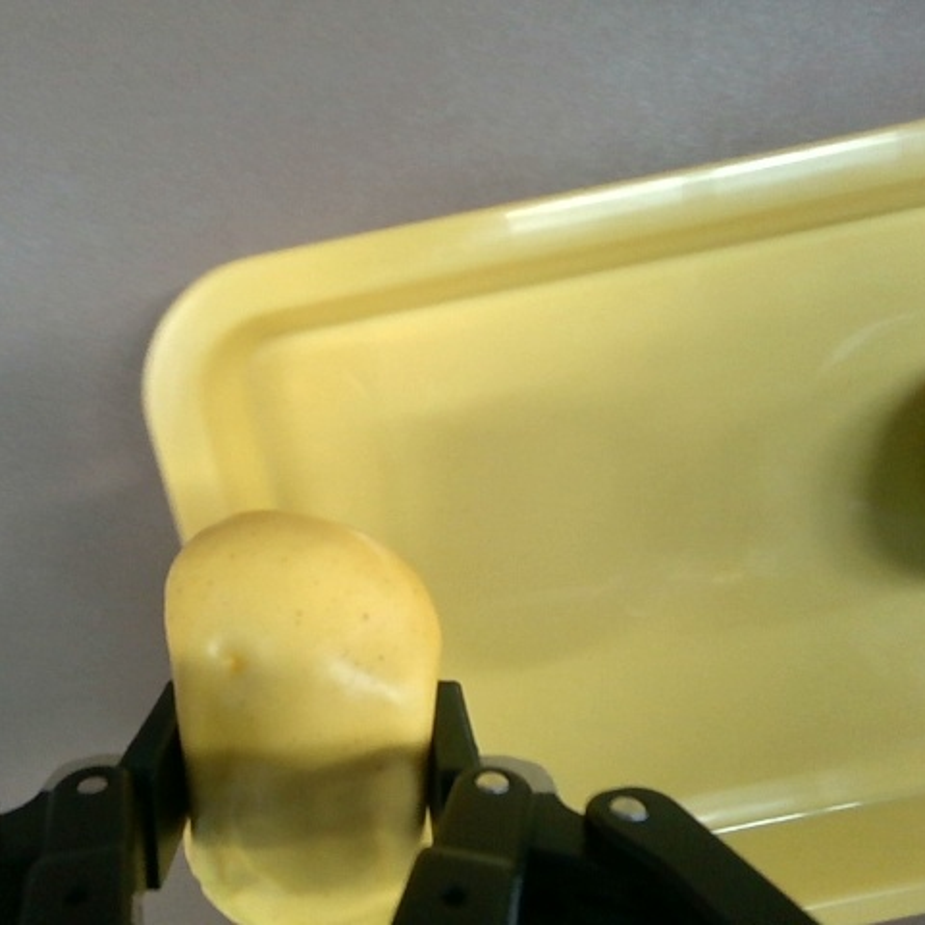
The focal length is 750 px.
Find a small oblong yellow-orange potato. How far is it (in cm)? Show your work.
Position in the image: (301, 627)
Endpoints: (178, 717), (432, 717)
Span in the image = 432 - 178 = 254 px
True span ≈ 4.4 cm
Distance = focal length * true span / span in the image = 750 * 4.4 / 254 = 13.0 cm
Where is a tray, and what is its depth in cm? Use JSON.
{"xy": [638, 413], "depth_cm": 23.5}
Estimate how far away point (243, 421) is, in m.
0.228
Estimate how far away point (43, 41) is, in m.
0.195
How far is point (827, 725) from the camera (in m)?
0.269
